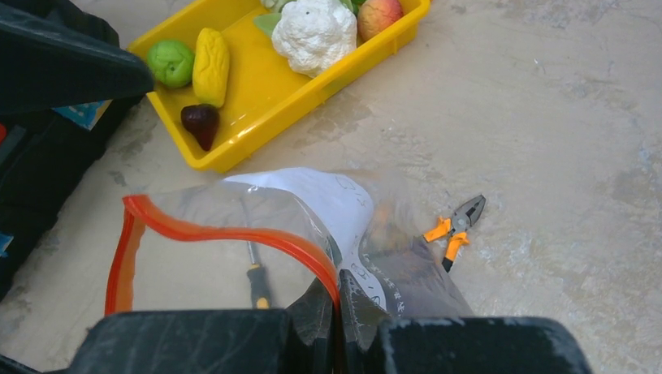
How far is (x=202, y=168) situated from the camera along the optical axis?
1.406 feet

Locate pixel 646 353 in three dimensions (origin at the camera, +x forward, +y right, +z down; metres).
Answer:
(0.337, 0.314, 0.166)

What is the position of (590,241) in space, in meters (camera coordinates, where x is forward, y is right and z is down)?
(0.378, 0.288, 0.060)

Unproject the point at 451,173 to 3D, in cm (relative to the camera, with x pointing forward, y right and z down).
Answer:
(43.3, 14.9, -1.7)

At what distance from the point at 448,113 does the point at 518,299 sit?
241 mm

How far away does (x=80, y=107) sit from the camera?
449 millimetres

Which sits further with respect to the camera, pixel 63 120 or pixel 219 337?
pixel 63 120

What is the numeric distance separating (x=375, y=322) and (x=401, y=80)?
1.481 ft

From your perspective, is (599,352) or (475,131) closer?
(599,352)

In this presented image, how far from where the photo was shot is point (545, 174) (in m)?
0.411

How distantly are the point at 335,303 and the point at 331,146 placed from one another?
383 millimetres

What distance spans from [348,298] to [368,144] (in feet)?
1.241

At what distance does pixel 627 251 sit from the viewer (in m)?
0.368

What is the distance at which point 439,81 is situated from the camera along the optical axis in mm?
477

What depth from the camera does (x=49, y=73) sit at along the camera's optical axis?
0.373 feet

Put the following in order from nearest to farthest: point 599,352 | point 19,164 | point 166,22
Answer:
point 599,352 → point 19,164 → point 166,22

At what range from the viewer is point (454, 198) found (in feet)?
1.384

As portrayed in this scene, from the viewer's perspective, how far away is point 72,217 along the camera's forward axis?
1.679 ft

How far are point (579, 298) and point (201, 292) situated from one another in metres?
0.432

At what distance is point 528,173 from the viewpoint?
0.415m

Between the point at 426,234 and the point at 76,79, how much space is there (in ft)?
1.176

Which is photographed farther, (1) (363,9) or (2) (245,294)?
(1) (363,9)

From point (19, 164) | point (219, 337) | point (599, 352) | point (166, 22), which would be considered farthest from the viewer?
point (166, 22)
